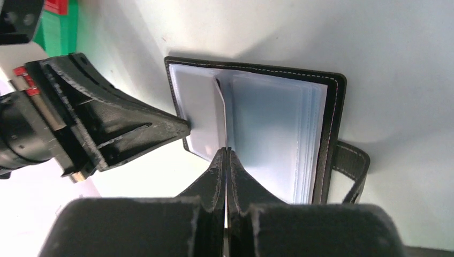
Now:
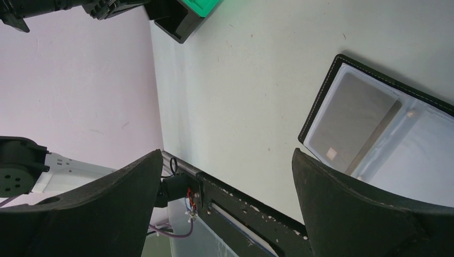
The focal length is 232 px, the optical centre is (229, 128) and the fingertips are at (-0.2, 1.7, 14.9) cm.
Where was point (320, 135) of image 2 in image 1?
[194, 137]
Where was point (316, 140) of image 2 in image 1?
[195, 144]
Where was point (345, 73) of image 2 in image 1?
[175, 72]
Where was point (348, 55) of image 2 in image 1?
[173, 55]
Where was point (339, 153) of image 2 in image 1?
[212, 147]
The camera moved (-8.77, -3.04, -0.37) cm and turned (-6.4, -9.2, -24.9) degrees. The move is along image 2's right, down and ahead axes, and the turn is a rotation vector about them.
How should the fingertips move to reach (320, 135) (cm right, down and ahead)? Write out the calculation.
In image 1: (194, 137)
Lens distortion: small
With the camera's turn undone = (194, 137) rotated by (6.4, 9.2, 24.9) degrees = (235, 104)
Parallax in x = 235 - 320 = -85 px
Pixels from centre = 235 - 229 = 6 px
Depth = (focal length · move right - pixels from centre · move ahead) / parallax = (232 · (-8.77) - 6 · (-0.37)) / (-85) = (-2034.64 - (-2.22)) / (-85) = -2032.42 / (-85) = 23.9 cm
Right of the camera = (x - centre x) · depth / focal length = (320 - 229) · 23.9 / 232 = 9.4 cm
Down from the camera = (y - centre y) · depth / focal length = (135 - 128) · 23.9 / 232 = 0.7 cm
Offset = (right, down, depth) - fingertips = (9.4, 0.7, 23.9) - (-0.2, 1.7, 14.9) = (9.6, -1.0, 9.0) cm
Between the fingers? no
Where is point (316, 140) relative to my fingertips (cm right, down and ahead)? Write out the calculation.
In image 1: (195, 144)
Lens distortion: small
With the camera's turn undone = (195, 144) rotated by (6.4, 9.2, 24.9) degrees = (233, 111)
Parallax in x = 233 - 316 = -83 px
Pixels from centre = 233 - 229 = 4 px
Depth = (focal length · move right - pixels from centre · move ahead) / parallax = (232 · (-8.77) - 4 · (-0.37)) / (-83) = (-2034.64 - (-1.48)) / (-83) = -2033.16 / (-83) = 24.5 cm
Right of the camera = (x - centre x) · depth / focal length = (316 - 229) · 24.5 / 232 = 9.2 cm
Down from the camera = (y - centre y) · depth / focal length = (140 - 128) · 24.5 / 232 = 1.3 cm
Offset = (right, down, depth) - fingertips = (9.2, 1.3, 24.5) - (-0.2, 1.7, 14.9) = (9.4, -0.4, 9.6) cm
Between the fingers? no
